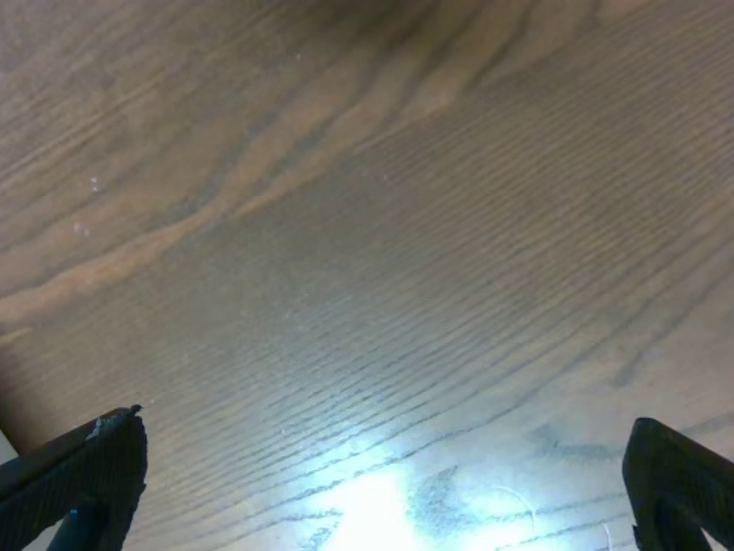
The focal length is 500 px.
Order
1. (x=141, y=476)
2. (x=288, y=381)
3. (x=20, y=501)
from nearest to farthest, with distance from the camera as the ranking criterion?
(x=20, y=501) < (x=141, y=476) < (x=288, y=381)

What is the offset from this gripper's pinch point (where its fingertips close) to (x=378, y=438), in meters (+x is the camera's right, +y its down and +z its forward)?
(0.005, 0.058, 0.187)

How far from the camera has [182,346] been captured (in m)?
0.288

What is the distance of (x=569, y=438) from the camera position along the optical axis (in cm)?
27.2

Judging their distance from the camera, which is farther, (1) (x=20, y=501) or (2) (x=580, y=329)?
(2) (x=580, y=329)

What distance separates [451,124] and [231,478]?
23.7 centimetres

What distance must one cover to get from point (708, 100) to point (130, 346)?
0.343 meters

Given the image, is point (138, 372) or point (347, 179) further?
point (138, 372)

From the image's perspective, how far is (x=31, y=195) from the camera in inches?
11.33

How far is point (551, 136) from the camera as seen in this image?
0.258 meters

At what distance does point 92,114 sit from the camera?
0.918 ft

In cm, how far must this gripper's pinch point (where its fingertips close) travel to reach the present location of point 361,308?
18.2

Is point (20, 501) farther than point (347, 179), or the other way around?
point (347, 179)

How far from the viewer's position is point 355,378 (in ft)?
0.920

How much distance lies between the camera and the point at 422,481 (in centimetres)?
28.2

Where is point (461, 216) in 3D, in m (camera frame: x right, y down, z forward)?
(0.051, -0.032, 0.267)

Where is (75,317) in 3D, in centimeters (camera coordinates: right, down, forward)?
(-17.0, 2.5, 29.3)

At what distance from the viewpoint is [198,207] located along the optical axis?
0.279 metres

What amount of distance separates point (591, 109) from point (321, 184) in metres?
0.148

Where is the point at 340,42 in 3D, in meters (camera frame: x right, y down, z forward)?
(-0.014, -0.124, 0.264)

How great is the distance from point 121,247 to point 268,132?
107 mm

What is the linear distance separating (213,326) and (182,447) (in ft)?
0.248

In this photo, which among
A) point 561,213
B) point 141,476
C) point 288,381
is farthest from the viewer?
point 288,381

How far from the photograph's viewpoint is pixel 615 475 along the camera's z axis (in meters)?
0.271

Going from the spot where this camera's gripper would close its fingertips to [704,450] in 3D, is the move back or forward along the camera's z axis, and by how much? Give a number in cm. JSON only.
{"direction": "back", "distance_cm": 1.8}

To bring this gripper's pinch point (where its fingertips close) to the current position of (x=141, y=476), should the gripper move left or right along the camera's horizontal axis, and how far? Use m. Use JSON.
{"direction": "left", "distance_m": 0.046}

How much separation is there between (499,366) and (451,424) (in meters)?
0.042
